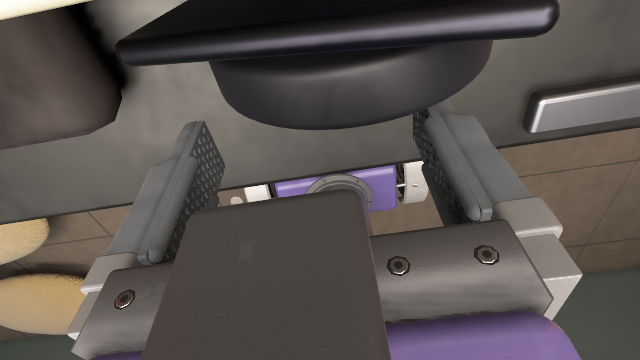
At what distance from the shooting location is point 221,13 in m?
0.09

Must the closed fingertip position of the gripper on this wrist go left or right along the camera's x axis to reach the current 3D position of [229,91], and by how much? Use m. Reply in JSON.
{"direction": "left", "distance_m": 0.025}

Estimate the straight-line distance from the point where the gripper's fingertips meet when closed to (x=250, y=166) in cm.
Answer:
19.3

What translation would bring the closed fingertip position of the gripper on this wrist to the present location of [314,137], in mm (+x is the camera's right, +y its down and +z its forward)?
(-1, -16, 159)

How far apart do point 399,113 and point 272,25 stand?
0.04 metres

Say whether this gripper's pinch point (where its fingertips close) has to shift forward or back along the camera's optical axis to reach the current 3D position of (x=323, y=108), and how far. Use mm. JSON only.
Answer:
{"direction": "back", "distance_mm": 65}

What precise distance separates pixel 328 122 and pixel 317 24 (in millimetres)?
27

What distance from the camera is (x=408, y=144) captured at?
32.4 centimetres

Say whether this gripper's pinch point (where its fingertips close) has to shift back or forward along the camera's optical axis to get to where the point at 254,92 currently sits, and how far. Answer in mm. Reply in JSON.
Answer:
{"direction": "back", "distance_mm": 60}

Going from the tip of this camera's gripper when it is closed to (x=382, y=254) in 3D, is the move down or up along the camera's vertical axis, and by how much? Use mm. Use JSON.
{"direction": "down", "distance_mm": 41}

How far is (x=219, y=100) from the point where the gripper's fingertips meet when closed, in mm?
161

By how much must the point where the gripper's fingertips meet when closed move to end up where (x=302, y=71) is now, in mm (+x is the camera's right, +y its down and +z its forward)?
(-1, -3, -71)

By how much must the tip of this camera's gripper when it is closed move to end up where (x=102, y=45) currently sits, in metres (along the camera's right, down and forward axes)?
(-0.163, -0.079, 0.096)

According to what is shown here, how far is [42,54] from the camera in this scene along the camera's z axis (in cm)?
20.3

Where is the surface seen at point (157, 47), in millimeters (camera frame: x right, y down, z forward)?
(-43, -35, 87)

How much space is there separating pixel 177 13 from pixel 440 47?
0.08 metres

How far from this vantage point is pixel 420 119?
14.0 centimetres

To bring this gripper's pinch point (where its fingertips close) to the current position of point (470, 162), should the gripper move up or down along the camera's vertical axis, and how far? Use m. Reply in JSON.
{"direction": "down", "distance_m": 0.019}

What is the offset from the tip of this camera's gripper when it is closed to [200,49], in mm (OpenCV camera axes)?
(-27, -9, -72)

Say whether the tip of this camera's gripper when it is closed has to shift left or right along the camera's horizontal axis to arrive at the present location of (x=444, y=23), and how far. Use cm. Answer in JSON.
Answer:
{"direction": "right", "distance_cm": 2.9}
